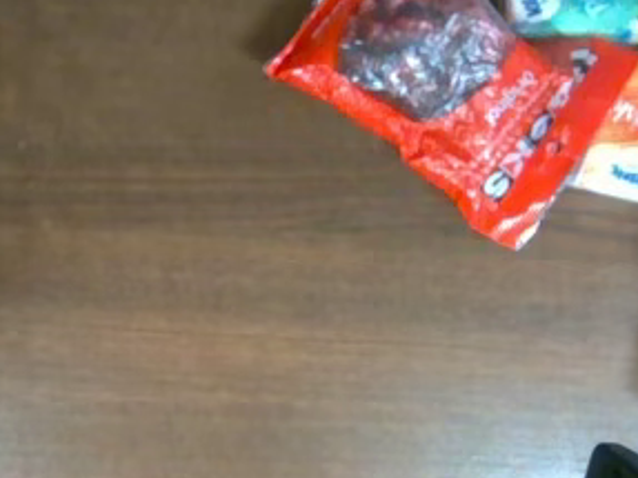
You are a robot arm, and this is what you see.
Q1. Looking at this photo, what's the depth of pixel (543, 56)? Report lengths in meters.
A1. 0.380

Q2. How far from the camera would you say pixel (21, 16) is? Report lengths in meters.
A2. 0.380

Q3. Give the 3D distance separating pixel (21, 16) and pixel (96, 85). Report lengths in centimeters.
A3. 5.6

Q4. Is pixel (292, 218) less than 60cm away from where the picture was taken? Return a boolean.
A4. true

